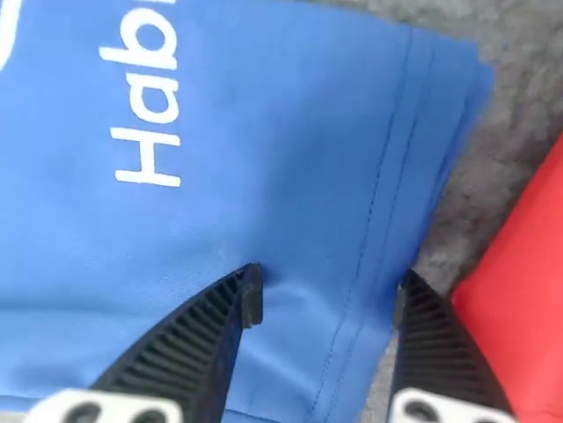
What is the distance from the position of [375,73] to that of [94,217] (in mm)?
96

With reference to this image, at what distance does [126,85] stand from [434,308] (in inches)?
4.15

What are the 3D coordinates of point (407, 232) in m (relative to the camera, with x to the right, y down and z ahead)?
(0.038, 0.006, 0.127)

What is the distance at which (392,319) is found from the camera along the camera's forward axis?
0.409 feet

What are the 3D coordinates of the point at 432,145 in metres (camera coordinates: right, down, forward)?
(0.042, -0.019, 0.117)

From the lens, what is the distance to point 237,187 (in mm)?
122

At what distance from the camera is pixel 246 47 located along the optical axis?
0.353 feet

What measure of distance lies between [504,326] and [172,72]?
0.373 feet

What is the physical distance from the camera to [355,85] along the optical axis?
11.1cm

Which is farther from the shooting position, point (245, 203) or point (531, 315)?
point (245, 203)

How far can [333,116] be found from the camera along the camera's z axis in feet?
0.38

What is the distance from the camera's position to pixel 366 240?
0.421 feet

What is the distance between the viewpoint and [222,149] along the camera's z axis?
118 millimetres

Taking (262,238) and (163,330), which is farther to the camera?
(262,238)

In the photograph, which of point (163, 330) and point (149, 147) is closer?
point (163, 330)

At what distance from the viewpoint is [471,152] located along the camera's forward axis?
0.407ft

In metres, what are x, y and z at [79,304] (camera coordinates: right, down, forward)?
(-0.073, 0.032, 0.139)

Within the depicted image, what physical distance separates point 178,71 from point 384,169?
0.215ft

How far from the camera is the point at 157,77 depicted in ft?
0.36

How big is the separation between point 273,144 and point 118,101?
0.04 metres

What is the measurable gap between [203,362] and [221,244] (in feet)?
0.15
